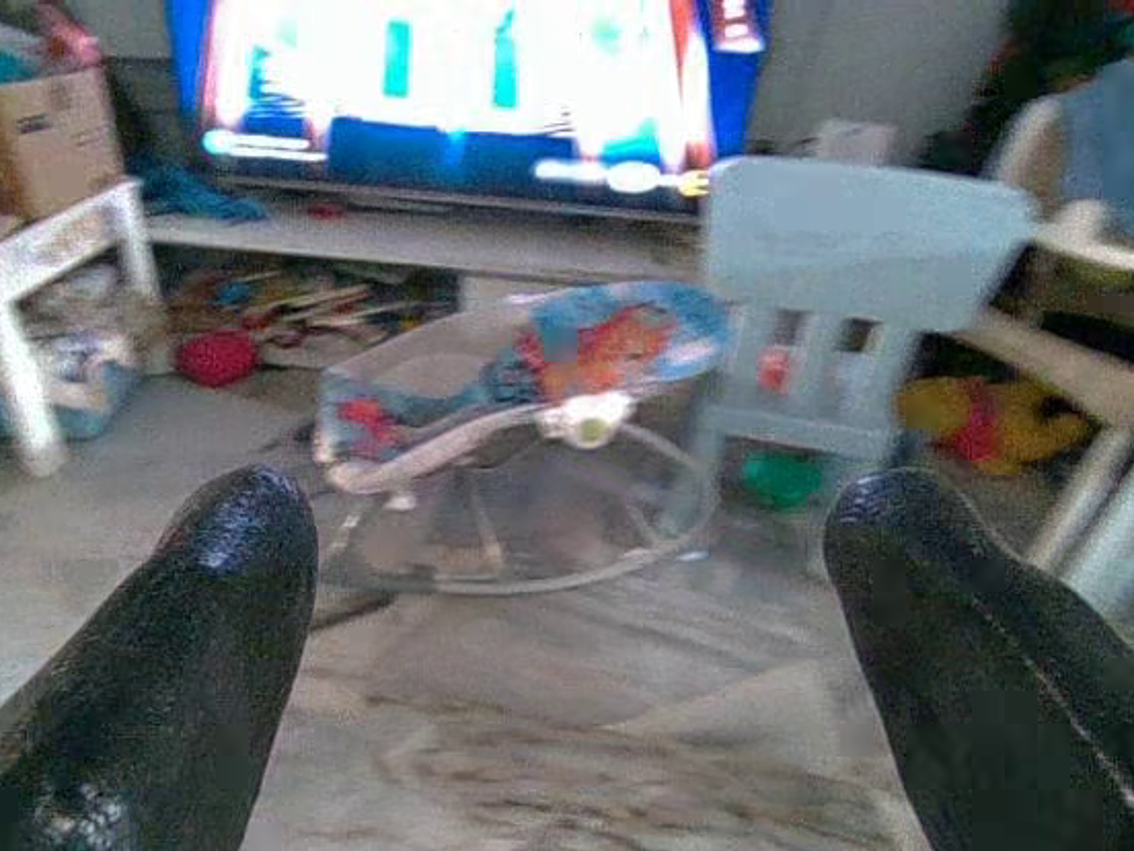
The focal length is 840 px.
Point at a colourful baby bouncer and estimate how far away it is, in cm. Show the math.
Position in the image: (485, 453)
Edges: (316, 451), (653, 433)
Span in pixels = sqrt((653 - 316)^2 + (451 - 433)^2) = 337 px
True span ≈ 47.0 cm
Distance = focal length * true span / span in pixels = 840 * 47.0 / 337 = 117.2 cm
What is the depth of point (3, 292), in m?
1.258
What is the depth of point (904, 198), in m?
0.966
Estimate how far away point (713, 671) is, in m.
1.109
